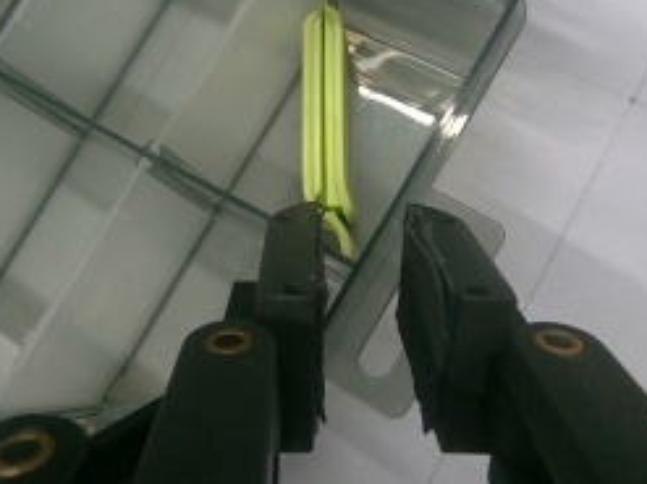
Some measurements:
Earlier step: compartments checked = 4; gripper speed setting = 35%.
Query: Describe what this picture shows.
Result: A two-jawed gripper is poised over the edge of a clear plastic divided container that holds a long, slim object, on a pale tiled surface.
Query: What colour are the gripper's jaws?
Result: The gripper's jaws are black.
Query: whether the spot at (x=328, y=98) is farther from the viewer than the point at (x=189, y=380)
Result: yes
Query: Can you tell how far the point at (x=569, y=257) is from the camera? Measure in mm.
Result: 136 mm
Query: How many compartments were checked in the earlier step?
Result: 4 compartments
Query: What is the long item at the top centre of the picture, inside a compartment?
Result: A slim yellow-green plastic object
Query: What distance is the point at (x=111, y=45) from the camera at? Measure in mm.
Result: 158 mm
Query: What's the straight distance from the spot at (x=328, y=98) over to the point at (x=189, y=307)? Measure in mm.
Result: 64 mm
